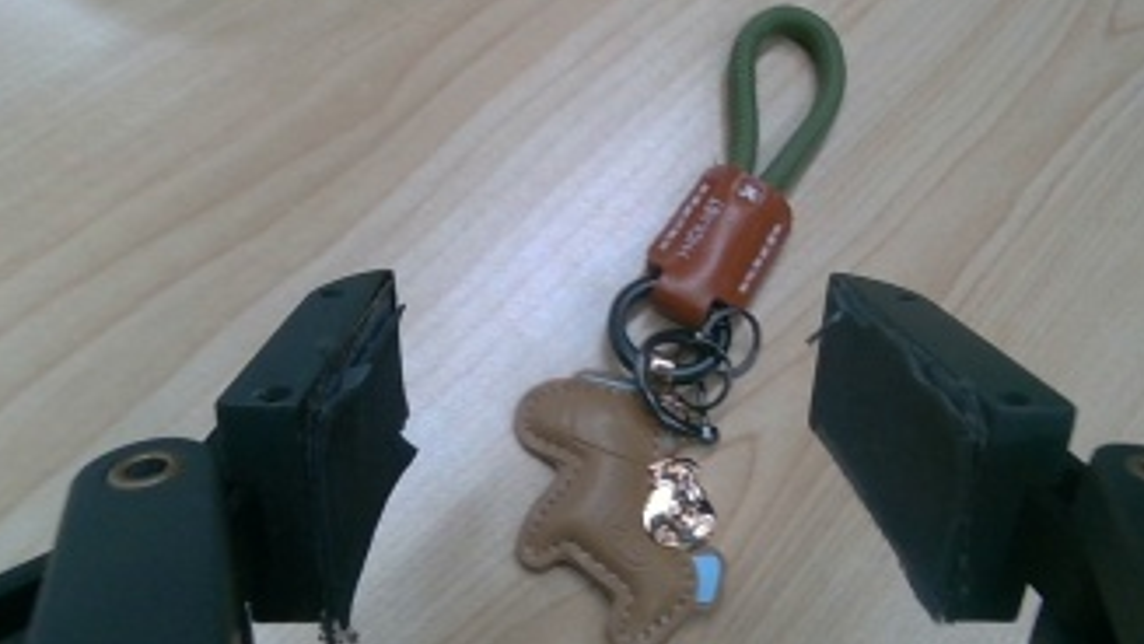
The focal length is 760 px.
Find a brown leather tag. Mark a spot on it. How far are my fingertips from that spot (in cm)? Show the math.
Where the fingertips would meet: pixel (596, 306), depth ≈ 10.8 cm
Brown leather tag: pixel (725, 232), depth ≈ 17.6 cm
Ahead = object depth − fingertip depth = 17.6 − 10.8 = 6.8 cm
Right of the fingertips ≈ 3.3 cm
Down from the fingertips ≈ -2.0 cm
Distance = √(ahead² + right² + down²) = √(6.8² + 3.3² + (-2.0)²) = 7.8 cm
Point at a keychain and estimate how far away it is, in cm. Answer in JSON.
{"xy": [620, 519], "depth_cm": 15.4}
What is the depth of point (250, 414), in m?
0.07
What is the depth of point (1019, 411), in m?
0.07
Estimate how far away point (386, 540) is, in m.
0.15
